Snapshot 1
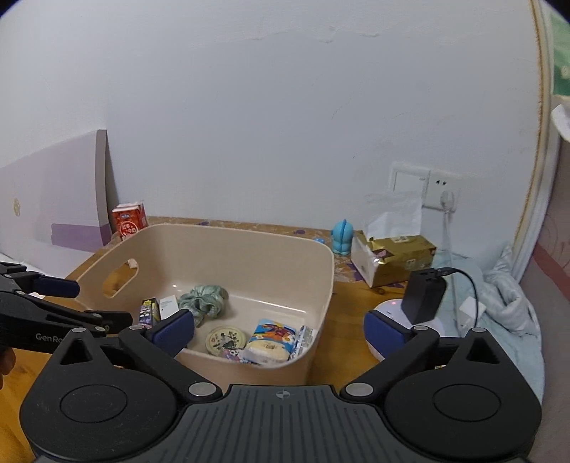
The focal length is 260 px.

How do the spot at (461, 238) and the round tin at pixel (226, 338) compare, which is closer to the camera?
the round tin at pixel (226, 338)

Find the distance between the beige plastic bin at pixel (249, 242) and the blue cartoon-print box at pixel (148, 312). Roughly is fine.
183 mm

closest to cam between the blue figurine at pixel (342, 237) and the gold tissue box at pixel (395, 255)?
the gold tissue box

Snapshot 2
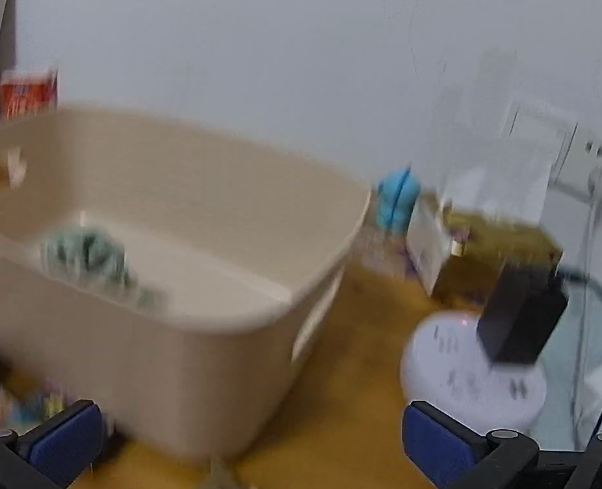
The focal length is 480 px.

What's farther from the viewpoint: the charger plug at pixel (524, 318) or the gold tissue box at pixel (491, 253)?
the gold tissue box

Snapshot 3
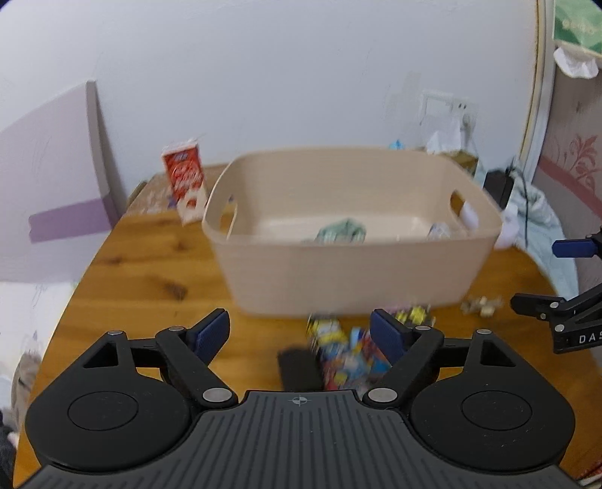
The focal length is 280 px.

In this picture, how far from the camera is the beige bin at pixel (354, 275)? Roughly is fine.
232 mm

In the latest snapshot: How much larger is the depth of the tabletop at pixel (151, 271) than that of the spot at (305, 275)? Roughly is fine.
125 mm

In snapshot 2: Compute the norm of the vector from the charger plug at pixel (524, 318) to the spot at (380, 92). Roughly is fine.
366 mm

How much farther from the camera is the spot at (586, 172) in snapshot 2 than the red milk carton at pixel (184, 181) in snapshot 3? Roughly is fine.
124 mm

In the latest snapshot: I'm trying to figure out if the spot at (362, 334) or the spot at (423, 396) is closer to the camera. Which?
the spot at (423, 396)

